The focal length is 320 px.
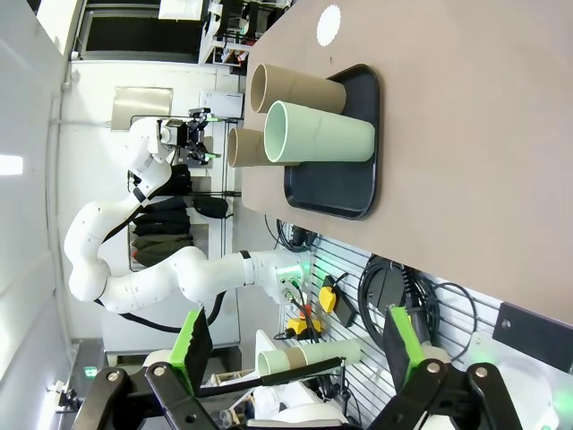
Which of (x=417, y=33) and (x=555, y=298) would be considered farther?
(x=417, y=33)

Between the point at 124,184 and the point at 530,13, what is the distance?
429.9 centimetres

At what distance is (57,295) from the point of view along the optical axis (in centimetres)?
338.8

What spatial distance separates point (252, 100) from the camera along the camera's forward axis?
55.0 centimetres

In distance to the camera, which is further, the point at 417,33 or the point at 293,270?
the point at 293,270

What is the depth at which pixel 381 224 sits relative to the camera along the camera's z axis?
0.484 meters

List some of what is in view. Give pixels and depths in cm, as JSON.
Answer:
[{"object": "mint cup", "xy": [322, 133], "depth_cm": 43.6}]

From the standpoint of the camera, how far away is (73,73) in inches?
131.20

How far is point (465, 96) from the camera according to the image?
1.074 feet

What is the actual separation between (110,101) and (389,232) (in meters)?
4.279

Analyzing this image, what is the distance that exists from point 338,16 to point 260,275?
0.744 meters

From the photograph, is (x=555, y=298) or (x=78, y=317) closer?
(x=555, y=298)

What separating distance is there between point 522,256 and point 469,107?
0.593 ft

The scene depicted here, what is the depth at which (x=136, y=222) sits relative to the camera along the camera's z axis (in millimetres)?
3712

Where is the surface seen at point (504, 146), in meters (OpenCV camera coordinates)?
(0.232, -0.082, 0.287)

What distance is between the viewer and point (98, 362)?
3.664m

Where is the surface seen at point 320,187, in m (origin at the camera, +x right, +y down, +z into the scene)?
(0.066, -0.072, 0.653)

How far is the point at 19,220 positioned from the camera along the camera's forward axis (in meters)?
2.386
